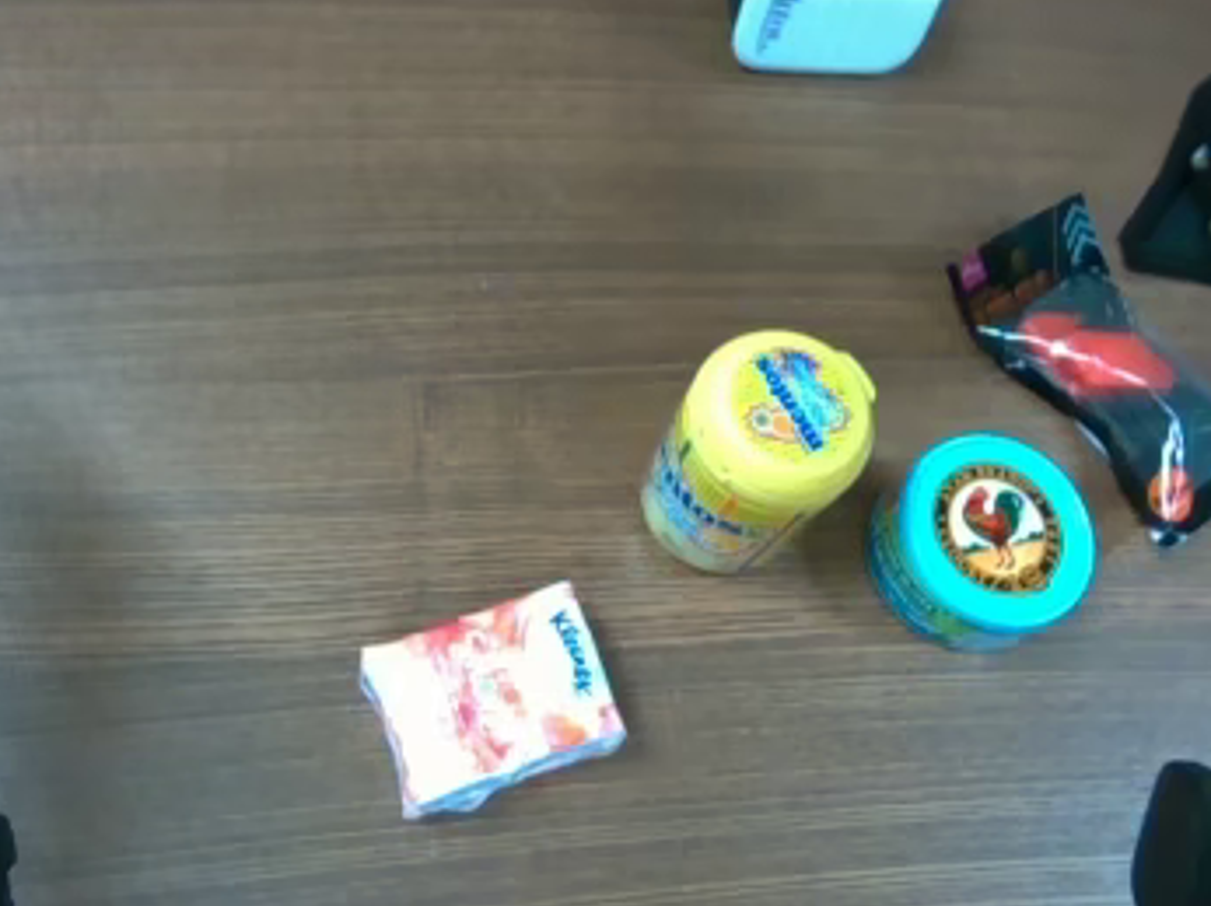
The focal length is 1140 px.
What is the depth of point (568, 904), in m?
0.36
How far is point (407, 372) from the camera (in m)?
0.43
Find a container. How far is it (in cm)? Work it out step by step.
Position in the image: (768, 439)
Edges: (680, 413), (835, 495)
Size in the image = √((835 − 680)² + (495 − 413)²) = 175 px
Real size ≈ 5.2 cm
Distance = focal length × real size / size in the image = 1140 × 5.2 / 175 = 33.9 cm
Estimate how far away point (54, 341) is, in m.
0.41
